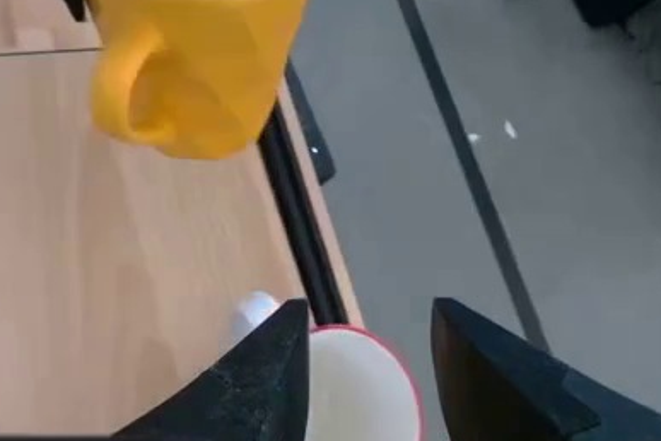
If the gripper slid straight sideways into the glossy yellow-orange mug @ (197,9), which side of the glossy yellow-orange mug @ (197,9), as the camera sees it, would take the hit, right or left? Answer in JSON.
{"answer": "right"}
I want a half-size crop that includes the glossy yellow-orange mug @ (197,9). Which half do I discard, left or right? Answer in JSON.
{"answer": "right"}
Suppose a hand presses on the camera-view left side of the handle @ (125,55) and shoves it sideways; will the handle @ (125,55) go toward the gripper or away from the gripper? Answer in JSON.
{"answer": "toward the gripper"}
Relative to the handle @ (125,55), is a rightward gripper move in the camera view a move toward or away from it? Answer in JSON.
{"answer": "away from"}
